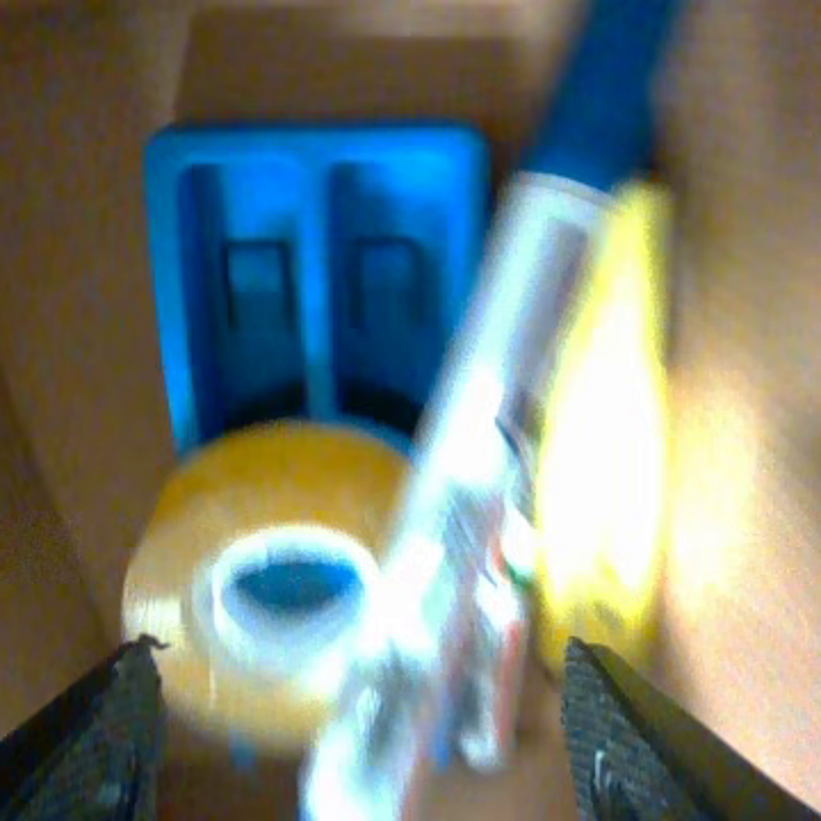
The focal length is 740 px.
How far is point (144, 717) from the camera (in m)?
0.088
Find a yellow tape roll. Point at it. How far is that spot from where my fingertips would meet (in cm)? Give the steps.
Where the fingertips would meet: pixel (365, 679), depth ≈ 9.5 cm
Yellow tape roll: pixel (279, 498), depth ≈ 11.7 cm
Forward = object depth - fingertip depth = 11.7 - 9.5 = 2.2 cm
Right of the fingertips ≈ -1.4 cm
Down from the fingertips ≈ -2.1 cm
Total distance = √(forward² + right² + down²) = √(2.2² + (-1.4)² + (-2.1)²) = 3.3 cm
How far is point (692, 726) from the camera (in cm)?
7.0
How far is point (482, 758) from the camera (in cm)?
18.1
